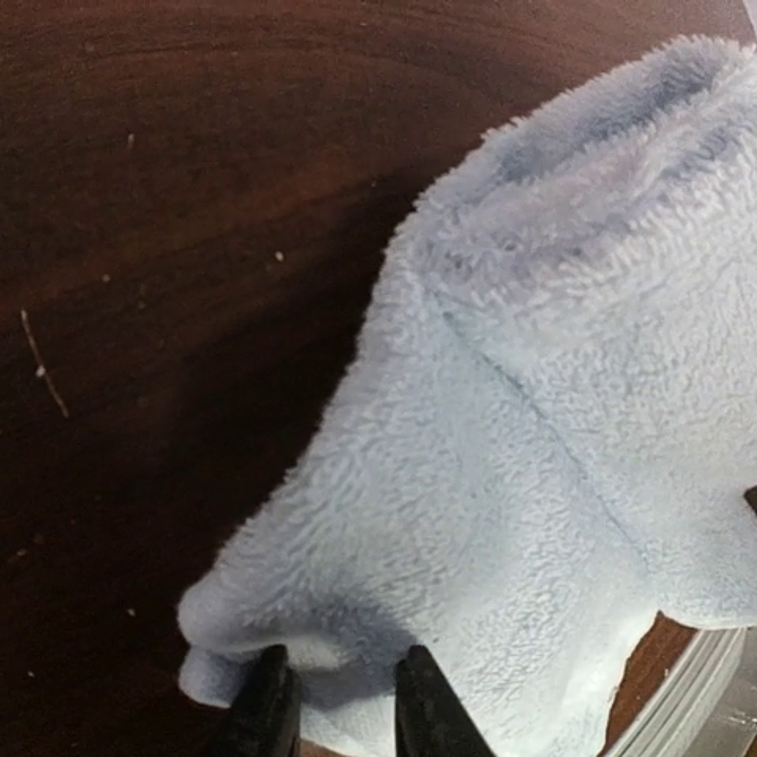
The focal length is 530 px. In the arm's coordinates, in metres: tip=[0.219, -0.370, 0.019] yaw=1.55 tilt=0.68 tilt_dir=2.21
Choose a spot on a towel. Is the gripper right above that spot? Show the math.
Towel: pixel (596, 350)
Where the gripper would land: (346, 669)
Offset right in the picture ≈ 0.033 m
Offset up in the picture ≈ 0.061 m
Picture right, in the arm's axes = (cos(yaw), sin(yaw)) = (cos(1.55), sin(1.55)) = (0.021, 1.000)
Picture up, in the arm's axes = (-sin(yaw), cos(yaw)) = (-1.000, 0.021)
Move = offset right * picture right + offset up * picture up = 0.033 * (0.021, 1.000) + 0.061 * (-1.000, 0.021) = (-0.060, 0.034) m
New position = tip + move = (0.219, -0.370) + (-0.060, 0.034) = (0.159, -0.336) m
Distance to move = sqrt((-0.060)^2 + 0.034^2) = 0.069 m
Lined up (within 0.02 m)? 0.069 >= 0.02, so no
